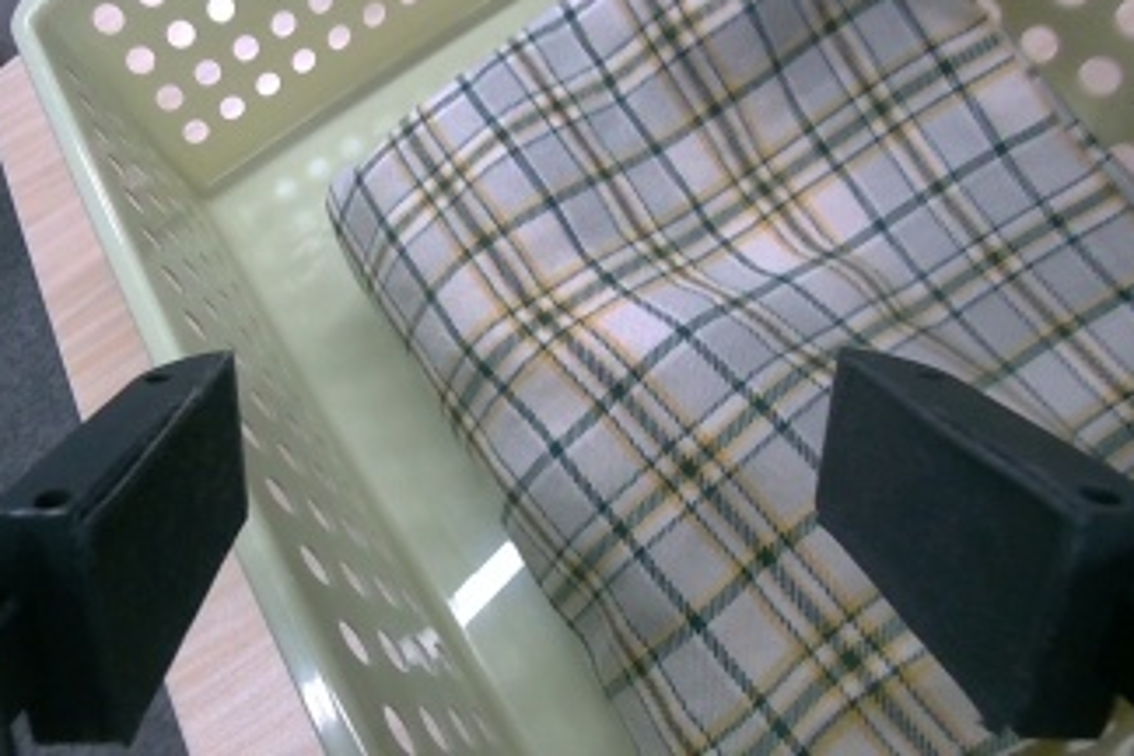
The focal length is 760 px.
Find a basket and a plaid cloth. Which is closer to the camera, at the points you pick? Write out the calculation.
Basket: at (222, 82), depth: about 25.4 cm
Plaid cloth: at (757, 169), depth: about 18.1 cm
Comparison: 18.1 < 25.4
Answer: plaid cloth
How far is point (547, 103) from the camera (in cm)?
17.9
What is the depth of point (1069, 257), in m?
0.17
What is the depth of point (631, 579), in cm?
14.2
